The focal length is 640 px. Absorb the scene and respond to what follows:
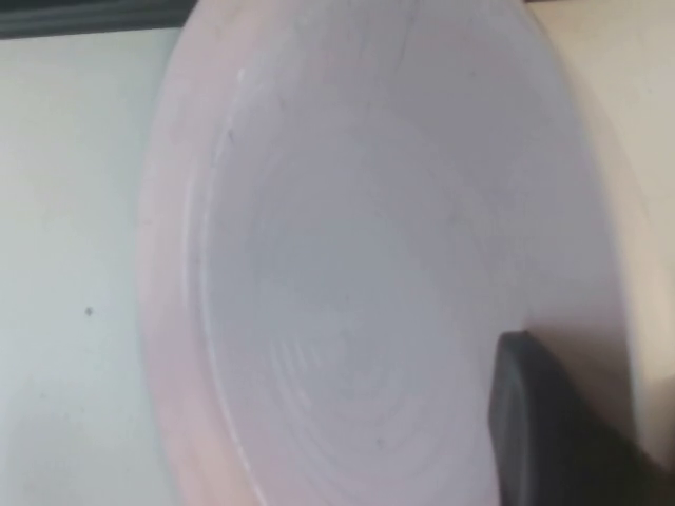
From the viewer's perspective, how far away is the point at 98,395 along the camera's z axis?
10.28 inches

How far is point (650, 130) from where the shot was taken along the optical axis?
16.3 cm

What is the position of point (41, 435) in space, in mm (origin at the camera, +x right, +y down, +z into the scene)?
(-124, 76, 277)

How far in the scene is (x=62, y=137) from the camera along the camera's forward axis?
26.4 centimetres

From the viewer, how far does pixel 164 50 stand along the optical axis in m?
0.236

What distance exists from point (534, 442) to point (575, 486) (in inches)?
0.44

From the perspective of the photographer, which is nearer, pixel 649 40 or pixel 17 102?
pixel 649 40

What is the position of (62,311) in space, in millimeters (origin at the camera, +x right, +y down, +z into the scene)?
(-112, 22, 269)

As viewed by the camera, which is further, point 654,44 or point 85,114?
point 85,114

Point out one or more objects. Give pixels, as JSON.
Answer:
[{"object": "plate", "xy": [368, 265]}]

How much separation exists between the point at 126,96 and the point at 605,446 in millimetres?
220

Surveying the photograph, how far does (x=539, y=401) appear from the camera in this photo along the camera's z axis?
0.089m

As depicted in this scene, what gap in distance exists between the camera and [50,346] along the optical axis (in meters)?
0.273

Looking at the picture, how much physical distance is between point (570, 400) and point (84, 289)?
219 mm

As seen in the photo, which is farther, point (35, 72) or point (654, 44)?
point (35, 72)

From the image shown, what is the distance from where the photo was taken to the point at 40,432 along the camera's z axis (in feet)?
0.911

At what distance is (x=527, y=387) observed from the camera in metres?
0.094

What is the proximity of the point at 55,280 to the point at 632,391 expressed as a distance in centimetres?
23.3
